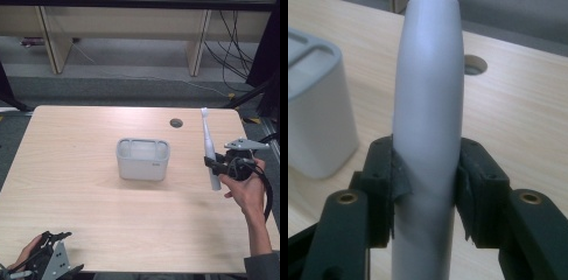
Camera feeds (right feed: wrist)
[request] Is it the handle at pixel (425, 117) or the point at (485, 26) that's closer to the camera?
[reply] handle at pixel (425, 117)
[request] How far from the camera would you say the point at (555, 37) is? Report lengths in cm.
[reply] 165.2
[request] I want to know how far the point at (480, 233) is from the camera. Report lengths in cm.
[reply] 7.8
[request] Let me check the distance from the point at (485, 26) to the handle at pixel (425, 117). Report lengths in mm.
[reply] 1807
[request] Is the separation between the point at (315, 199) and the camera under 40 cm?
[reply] yes
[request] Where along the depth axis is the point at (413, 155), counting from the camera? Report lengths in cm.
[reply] 8.7
